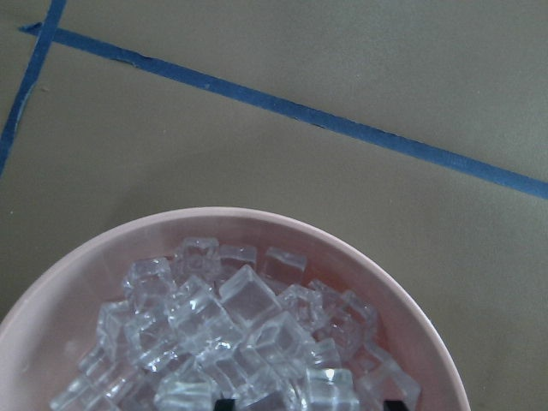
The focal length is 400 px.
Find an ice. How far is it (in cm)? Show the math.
Location: (248, 299)
Edges: (230, 278), (264, 319)
Span in pixels = √((264 - 230)² + (319 - 278)²) = 53 px
True span ≈ 2.5 cm
Depth = focal length · true span / span in pixels = 400 · 2.5 / 53 = 18.9 cm
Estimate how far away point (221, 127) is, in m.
0.26
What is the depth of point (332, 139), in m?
0.26
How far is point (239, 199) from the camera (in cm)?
25.6
